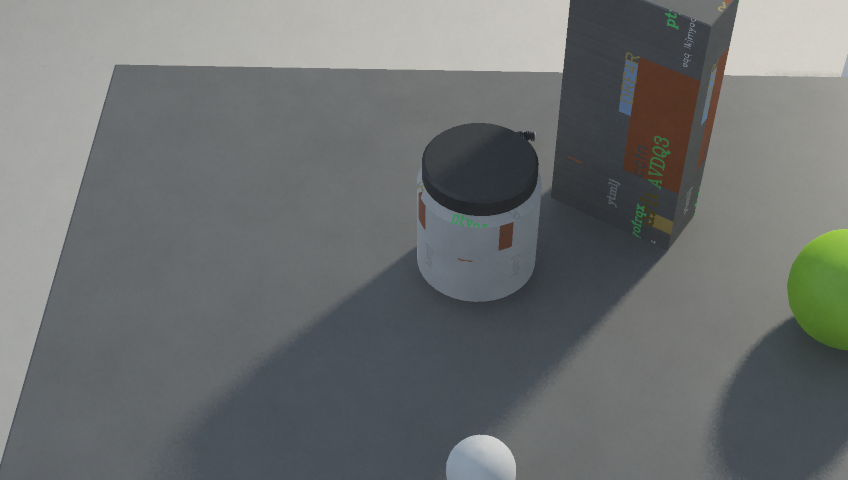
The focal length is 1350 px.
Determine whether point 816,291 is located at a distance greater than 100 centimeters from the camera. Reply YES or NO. NO
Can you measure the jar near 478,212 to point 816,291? About 20.9 centimeters apart.
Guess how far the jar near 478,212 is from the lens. That's 81.6 centimeters.
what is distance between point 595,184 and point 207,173 Roughly 27.5 centimeters.
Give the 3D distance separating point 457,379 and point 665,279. I get 16.2 centimeters.
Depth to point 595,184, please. About 91.0 centimeters.
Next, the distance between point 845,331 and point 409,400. Estimated: 26.6 centimeters.
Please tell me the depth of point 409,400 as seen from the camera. That's 82.4 centimeters.
